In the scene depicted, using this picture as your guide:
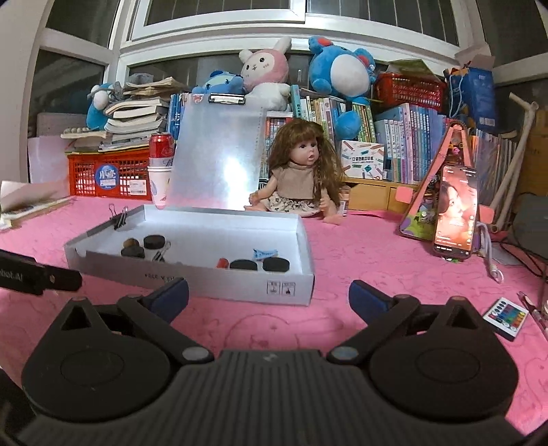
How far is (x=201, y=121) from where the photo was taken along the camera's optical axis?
620 mm

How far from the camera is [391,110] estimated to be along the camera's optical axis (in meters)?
0.63

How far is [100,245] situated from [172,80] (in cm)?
48.6

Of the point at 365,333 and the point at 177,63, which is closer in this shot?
the point at 365,333

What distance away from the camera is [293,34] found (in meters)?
0.71

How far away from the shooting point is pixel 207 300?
0.24 meters

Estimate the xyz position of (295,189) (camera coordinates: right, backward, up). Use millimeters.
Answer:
(56, -575, 64)

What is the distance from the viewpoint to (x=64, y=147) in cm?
61.9

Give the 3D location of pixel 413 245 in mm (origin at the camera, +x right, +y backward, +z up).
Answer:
(270, -428, -51)

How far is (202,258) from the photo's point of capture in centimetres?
32.5

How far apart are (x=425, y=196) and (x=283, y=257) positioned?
1.052 feet

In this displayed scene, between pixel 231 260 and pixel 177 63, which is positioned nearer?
pixel 231 260

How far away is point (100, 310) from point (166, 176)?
57.1 cm

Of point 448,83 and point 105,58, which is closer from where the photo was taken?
point 448,83

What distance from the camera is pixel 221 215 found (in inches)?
17.69

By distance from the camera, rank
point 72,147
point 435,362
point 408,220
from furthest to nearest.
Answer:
point 72,147 > point 408,220 > point 435,362

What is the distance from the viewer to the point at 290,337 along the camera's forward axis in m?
0.20

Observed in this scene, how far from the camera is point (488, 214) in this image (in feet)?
1.22

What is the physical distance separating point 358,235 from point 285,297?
0.928 ft

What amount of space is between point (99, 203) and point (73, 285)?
52.2 cm

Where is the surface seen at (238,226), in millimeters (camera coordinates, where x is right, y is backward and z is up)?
(-57, -448, -15)

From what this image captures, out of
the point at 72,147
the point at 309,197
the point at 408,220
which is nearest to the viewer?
the point at 408,220

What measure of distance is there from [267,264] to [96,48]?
1.03 m
